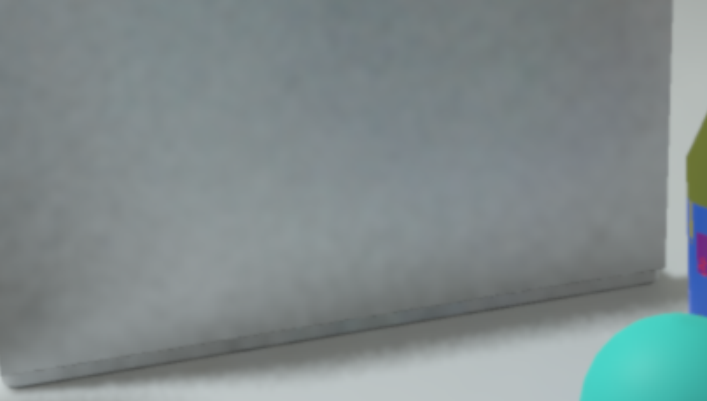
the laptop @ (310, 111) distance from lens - 63.2 cm
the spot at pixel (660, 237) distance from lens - 70.0 cm
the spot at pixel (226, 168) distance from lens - 63.2 cm
